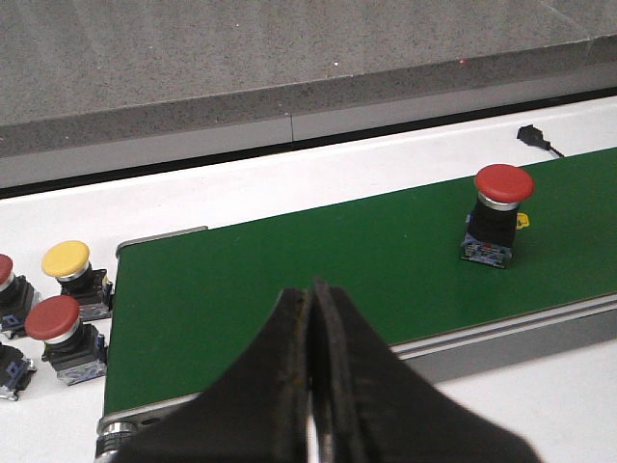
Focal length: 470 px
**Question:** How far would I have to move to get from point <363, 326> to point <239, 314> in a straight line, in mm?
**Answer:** 268 mm.

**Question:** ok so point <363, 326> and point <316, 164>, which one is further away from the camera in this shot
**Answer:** Point <316, 164>.

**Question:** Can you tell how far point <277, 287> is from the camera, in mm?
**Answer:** 366 mm.

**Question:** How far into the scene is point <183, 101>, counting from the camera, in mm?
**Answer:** 529 mm.

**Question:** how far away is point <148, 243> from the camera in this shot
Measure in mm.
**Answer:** 408 mm.

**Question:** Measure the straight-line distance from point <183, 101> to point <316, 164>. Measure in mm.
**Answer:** 171 mm.

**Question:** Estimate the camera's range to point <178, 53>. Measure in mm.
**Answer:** 610 mm.

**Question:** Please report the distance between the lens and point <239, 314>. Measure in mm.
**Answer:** 350 mm.

